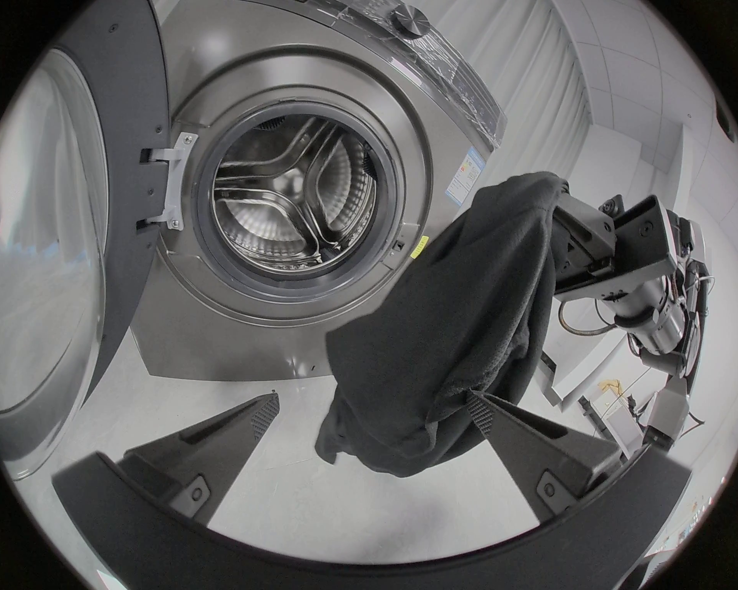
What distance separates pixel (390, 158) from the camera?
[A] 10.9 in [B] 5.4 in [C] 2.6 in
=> A
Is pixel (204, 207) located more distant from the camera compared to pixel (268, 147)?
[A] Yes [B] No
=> B
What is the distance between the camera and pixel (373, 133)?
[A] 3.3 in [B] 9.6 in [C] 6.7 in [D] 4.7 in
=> B
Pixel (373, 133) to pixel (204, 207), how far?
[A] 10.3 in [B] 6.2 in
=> A
